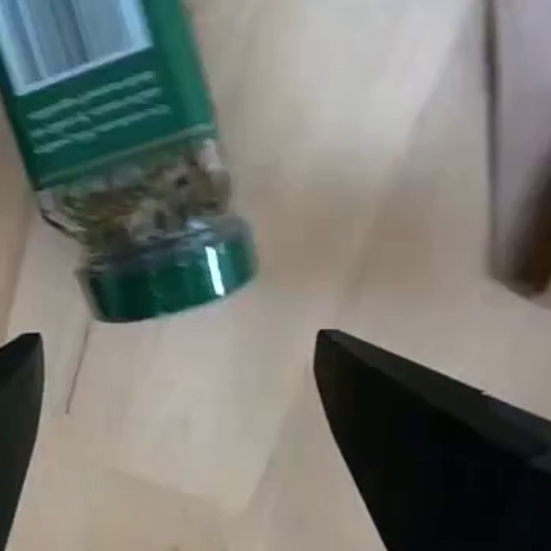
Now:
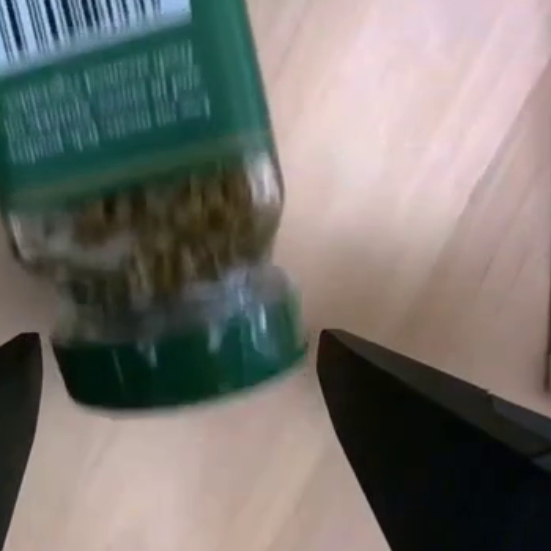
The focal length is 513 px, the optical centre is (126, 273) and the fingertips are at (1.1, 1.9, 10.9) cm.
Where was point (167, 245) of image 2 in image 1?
[150, 203]
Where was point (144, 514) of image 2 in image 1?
[188, 396]
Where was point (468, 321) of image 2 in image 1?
[426, 222]
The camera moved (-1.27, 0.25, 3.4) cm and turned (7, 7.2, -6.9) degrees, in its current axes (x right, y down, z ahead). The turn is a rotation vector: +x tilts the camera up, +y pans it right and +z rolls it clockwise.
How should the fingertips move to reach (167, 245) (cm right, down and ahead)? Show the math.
In image 1: (150, 203)
Lens distortion: small
Without the rotation = (150, 203) rotated by (-7, -7.2, 6.9) degrees = (90, 265)
Disparity in x = 90 − 167 = -77 px
Pixels from centre = 90 − 126 = -36 px
Depth = (focal length × move right − pixels from centre × move ahead) / disparity = (513 × (-1.27) − (-36) × 3.4) / (-77) = (-651.51 − (-122.4)) / (-77) = -529.11 / (-77) = 6.9 cm
Right of the camera = (x − centre x) × depth / focal length = (167 − 126) × 6.9 / 513 = 0.6 cm
Down from the camera = (y − centre y) × depth / focal length = (245 − 273) × 6.9 / 513 = -0.4 cm
From the fingertips = (right, down, depth) − fingertips = (0.6, -0.4, 6.9) − (1.1, 1.9, 10.9) = (-0.5, -2.3, -4.0) cm
Between the fingers? no
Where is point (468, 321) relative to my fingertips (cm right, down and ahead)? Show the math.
In image 1: (426, 222)
Lens distortion: small
Without the rotation = (426, 222) rotated by (-7, -7.2, 6.9) degrees = (345, 316)
Disparity in x = 345 − 468 = -123 px
Pixels from centre = 345 − 126 = 219 px
Depth = (focal length × move right − pixels from centre × move ahead) / disparity = (513 × (-1.27) − 219 × 3.4) / (-123) = (-651.51 − 744.6) / (-123) = -1396.11 / (-123) = 11.4 cm
Right of the camera = (x − centre x) × depth / focal length = (468 − 126) × 11.4 / 513 = 7.6 cm
Down from the camera = (y − centre y) × depth / focal length = (321 − 273) × 11.4 / 513 = 1.1 cm
From the fingertips = (right, down, depth) − fingertips = (7.6, 1.1, 11.4) − (1.1, 1.9, 10.9) = (6.5, -0.8, 0.5) cm
Between the fingers? no
